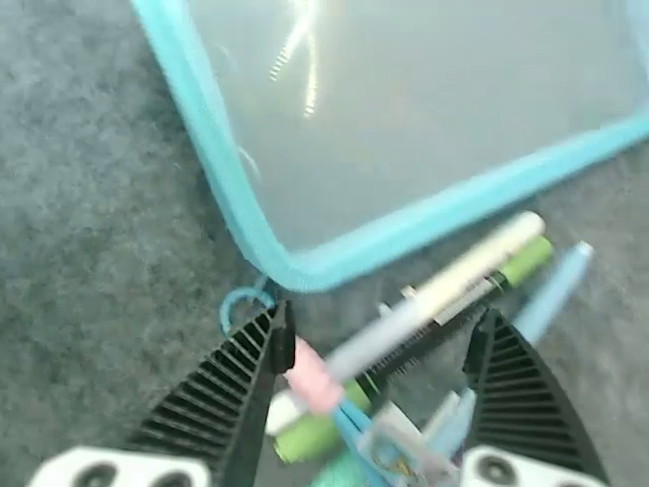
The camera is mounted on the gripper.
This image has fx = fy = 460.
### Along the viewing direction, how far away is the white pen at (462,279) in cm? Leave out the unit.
18.5

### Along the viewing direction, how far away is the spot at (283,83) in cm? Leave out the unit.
19.0

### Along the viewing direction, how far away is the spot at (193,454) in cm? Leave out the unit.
8.0

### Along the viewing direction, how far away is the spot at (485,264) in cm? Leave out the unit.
18.7

